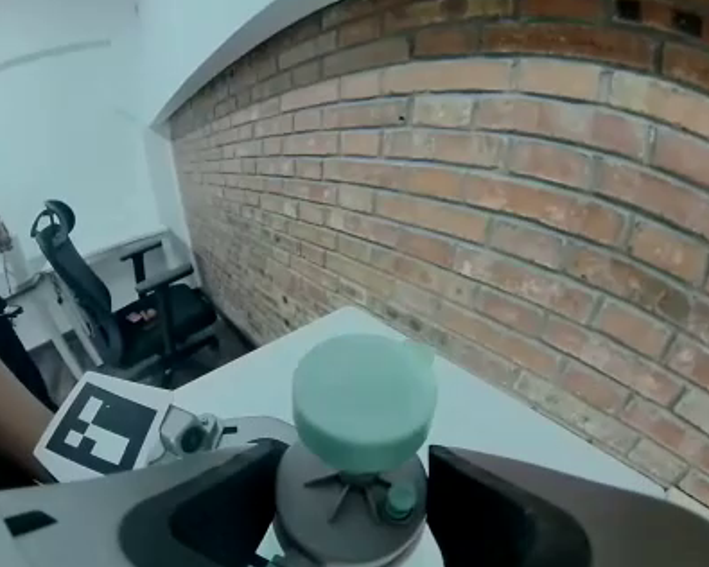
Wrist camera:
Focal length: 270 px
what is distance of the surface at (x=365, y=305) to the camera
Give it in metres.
0.671 metres from the camera.

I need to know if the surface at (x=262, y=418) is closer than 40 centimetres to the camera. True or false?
True.

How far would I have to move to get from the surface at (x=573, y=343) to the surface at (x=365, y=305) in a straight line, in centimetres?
About 45.2 centimetres.

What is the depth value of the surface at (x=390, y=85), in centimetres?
Around 44.0 centimetres.

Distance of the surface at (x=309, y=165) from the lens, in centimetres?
Estimated at 66.5 centimetres.

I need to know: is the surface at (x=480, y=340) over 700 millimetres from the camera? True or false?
False.

